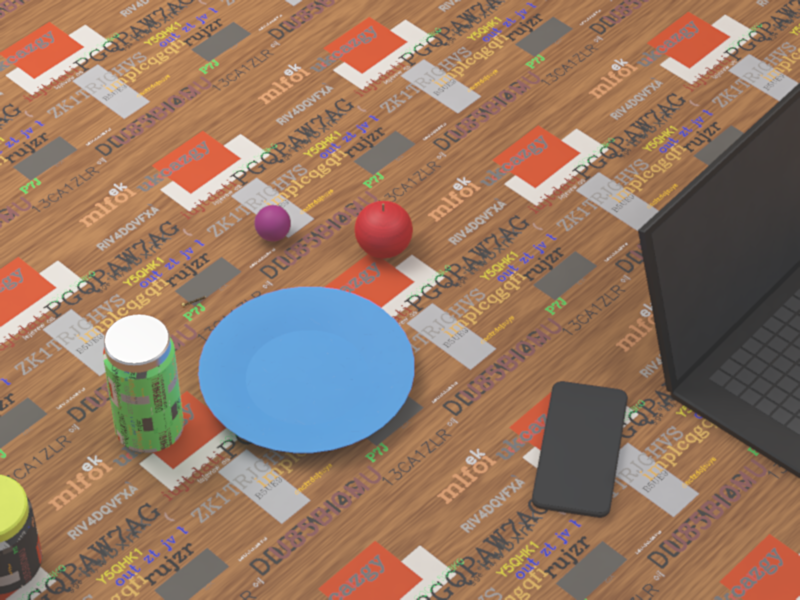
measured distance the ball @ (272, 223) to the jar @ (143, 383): 0.32m
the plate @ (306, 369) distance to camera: 2.29m
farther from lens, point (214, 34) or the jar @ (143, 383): Point (214, 34)
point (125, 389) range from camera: 2.15m
